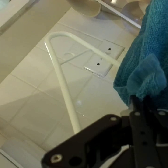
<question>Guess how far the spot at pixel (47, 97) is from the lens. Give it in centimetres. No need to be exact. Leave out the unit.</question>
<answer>48</answer>
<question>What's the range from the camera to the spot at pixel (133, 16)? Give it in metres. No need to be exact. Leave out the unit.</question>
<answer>0.45</answer>
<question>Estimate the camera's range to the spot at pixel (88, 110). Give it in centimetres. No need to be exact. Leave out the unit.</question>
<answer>43</answer>
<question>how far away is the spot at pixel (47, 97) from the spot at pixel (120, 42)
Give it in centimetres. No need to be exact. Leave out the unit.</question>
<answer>26</answer>
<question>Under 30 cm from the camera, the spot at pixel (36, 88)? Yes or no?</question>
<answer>No.</answer>
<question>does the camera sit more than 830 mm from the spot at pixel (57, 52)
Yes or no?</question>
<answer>No.</answer>
